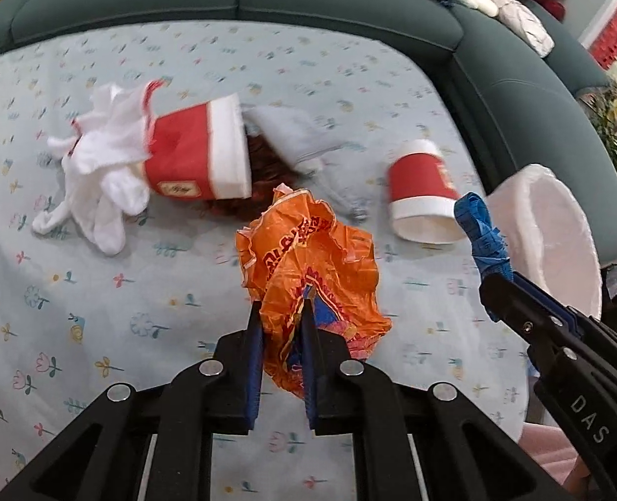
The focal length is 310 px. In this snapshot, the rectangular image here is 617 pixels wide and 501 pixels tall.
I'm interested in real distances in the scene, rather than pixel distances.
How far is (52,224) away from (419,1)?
1.03 m

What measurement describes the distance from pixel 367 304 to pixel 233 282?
0.303ft

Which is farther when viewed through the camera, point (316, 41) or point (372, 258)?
point (316, 41)

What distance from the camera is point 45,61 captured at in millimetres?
230

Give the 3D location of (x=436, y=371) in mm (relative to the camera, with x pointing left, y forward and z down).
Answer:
(-103, 215, 96)

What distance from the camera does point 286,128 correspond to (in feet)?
0.71

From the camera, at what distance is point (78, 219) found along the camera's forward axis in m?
0.18

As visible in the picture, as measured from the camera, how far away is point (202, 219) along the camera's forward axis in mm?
214

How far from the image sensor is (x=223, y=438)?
16.3 cm

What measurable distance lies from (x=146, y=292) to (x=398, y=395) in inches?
6.89

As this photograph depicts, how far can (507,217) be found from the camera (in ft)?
0.91

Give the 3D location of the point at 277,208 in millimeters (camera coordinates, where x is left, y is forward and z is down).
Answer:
(11, 110, -15)

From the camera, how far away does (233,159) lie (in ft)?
0.59

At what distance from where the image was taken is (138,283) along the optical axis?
0.18 m

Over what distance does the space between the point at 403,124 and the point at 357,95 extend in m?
0.06

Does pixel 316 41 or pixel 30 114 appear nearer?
pixel 30 114

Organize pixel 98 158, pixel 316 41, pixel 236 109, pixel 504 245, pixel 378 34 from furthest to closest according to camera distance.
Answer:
pixel 378 34 → pixel 316 41 → pixel 236 109 → pixel 98 158 → pixel 504 245

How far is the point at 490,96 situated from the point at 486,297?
78.4 cm

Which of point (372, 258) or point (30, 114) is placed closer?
point (372, 258)

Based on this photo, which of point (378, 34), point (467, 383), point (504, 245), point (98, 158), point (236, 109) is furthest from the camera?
point (378, 34)

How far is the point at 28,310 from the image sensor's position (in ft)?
0.49

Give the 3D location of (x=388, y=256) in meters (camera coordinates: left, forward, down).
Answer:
(-0.065, 0.241, 0.005)

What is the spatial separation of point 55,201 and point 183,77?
18.1cm
